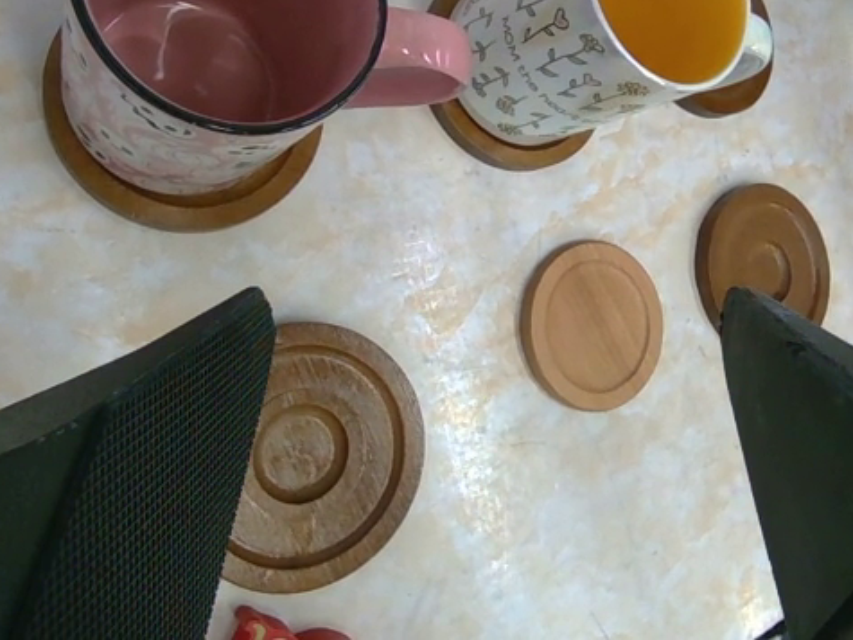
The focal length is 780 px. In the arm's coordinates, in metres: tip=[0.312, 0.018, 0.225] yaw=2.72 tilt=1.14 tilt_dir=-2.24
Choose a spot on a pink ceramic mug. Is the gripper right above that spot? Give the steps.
Pink ceramic mug: at (237, 33)
Where the gripper would land: (264, 344)
Gap right in the picture ≈ -0.024 m
Gap up in the picture ≈ 0.126 m
Picture right, in the arm's axes = (cos(yaw), sin(yaw)) = (cos(2.72), sin(2.72)) = (-0.912, 0.409)
Picture up, in the arm's axes = (-sin(yaw), cos(yaw)) = (-0.409, -0.912)
Move = gap right * picture right + gap up * picture up = -0.024 * (-0.912, 0.409) + 0.126 * (-0.409, -0.912) = (-0.030, -0.125) m
New position = tip + move = (0.312, 0.018) + (-0.030, -0.125) = (0.282, -0.107) m
Distance to move = sqrt((-0.030)^2 + (-0.125)^2) = 0.129 m
Lined up (within 0.02 m)? 0.129 >= 0.02, so no
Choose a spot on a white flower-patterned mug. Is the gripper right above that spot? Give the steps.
White flower-patterned mug: at (559, 42)
Where the gripper would land: (264, 344)
Gap right in the picture ≈ 0.084 m
Gap up in the picture ≈ 0.115 m
Picture right, in the arm's axes = (cos(yaw), sin(yaw)) = (cos(2.72), sin(2.72)) = (-0.912, 0.409)
Picture up, in the arm's axes = (-sin(yaw), cos(yaw)) = (-0.409, -0.912)
Move = gap right * picture right + gap up * picture up = 0.084 * (-0.912, 0.409) + 0.115 * (-0.409, -0.912) = (-0.124, -0.071) m
New position = tip + move = (0.312, 0.018) + (-0.124, -0.071) = (0.188, -0.053) m
Distance to move = sqrt((-0.124)^2 + (-0.071)^2) = 0.143 m
Lined up (within 0.02 m)? 0.143 >= 0.02, so no
